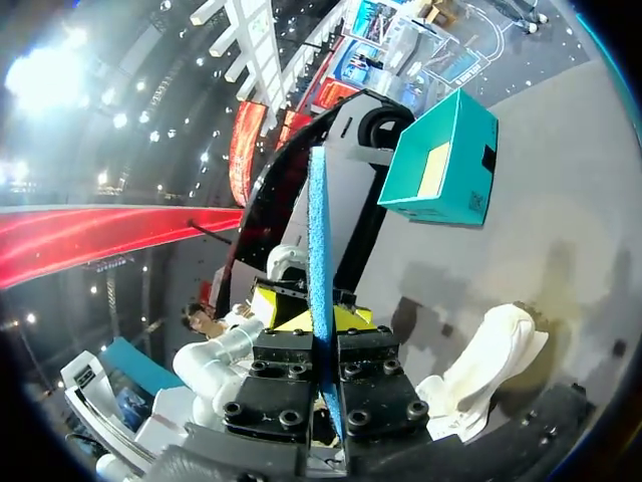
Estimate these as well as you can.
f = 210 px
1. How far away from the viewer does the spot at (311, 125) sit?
2575mm
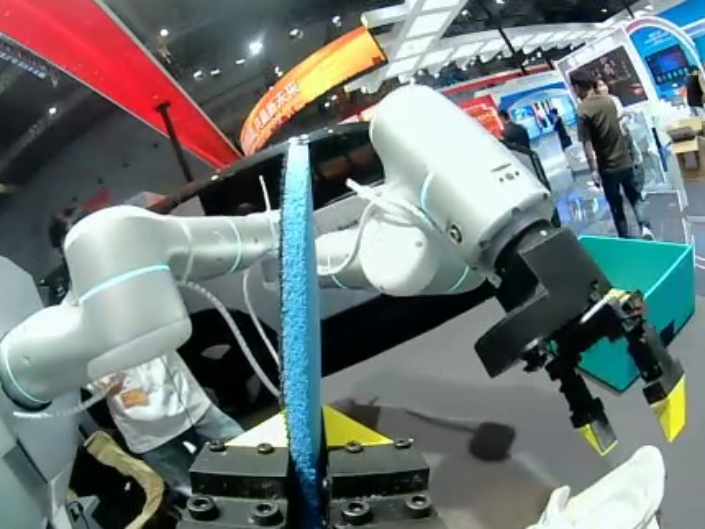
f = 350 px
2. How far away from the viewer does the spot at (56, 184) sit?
4368mm
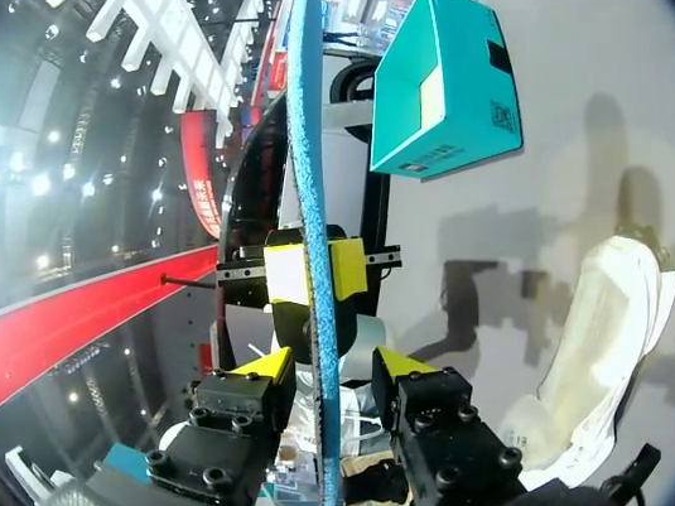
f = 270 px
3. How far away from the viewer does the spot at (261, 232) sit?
2691mm
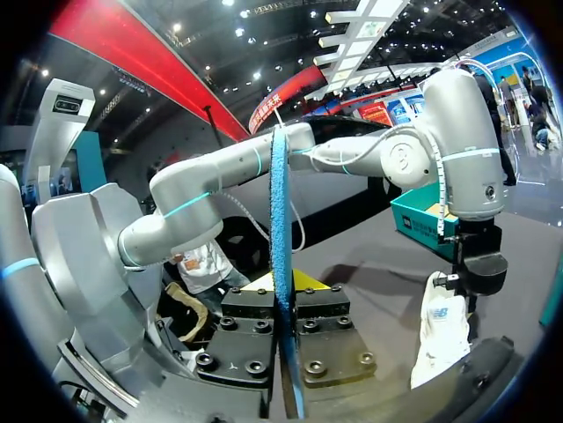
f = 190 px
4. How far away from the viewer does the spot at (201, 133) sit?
5204mm
